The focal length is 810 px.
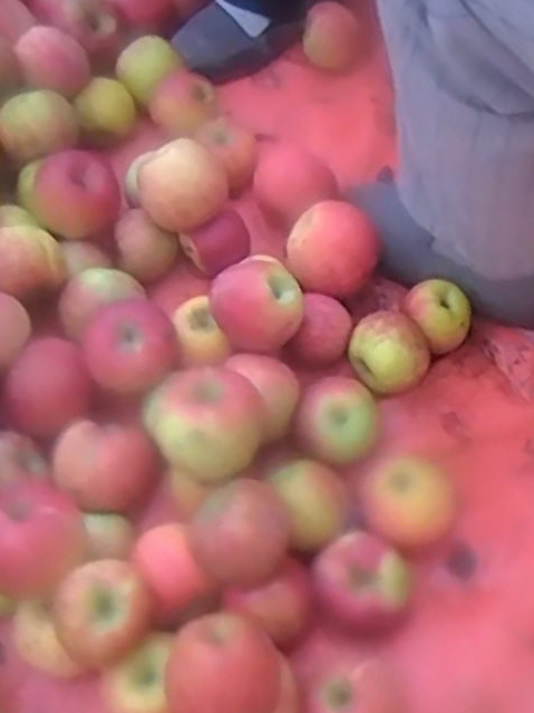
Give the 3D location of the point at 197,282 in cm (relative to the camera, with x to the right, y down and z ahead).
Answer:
(-6.8, -7.3, 80.8)

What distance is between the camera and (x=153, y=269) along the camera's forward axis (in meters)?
0.785

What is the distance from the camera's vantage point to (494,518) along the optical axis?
2.197 feet

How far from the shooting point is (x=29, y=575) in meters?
0.585

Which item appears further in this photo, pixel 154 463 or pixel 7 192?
pixel 7 192

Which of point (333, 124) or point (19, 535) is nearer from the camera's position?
point (19, 535)

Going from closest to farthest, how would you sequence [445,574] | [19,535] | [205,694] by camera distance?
[205,694], [19,535], [445,574]

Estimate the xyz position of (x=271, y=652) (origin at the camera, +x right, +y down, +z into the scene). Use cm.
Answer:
(0.4, 19.4, 53.6)

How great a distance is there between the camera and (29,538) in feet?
1.921

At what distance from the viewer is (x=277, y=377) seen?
679 mm

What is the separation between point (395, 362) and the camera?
70.0 cm

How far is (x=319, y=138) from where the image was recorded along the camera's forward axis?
0.874 meters

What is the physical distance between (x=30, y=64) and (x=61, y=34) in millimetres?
57

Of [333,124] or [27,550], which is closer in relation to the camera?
[27,550]

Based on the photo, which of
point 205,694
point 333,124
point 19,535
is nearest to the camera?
point 205,694

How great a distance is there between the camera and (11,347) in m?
0.685

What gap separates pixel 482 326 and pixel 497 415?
93mm

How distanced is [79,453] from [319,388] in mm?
202

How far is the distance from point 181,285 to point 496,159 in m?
0.381

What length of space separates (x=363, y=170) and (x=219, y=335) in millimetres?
264

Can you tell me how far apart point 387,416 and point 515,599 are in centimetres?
18.8

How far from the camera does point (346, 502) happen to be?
642 millimetres

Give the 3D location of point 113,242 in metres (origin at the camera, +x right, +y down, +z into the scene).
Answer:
(-0.145, -0.108, 0.776)
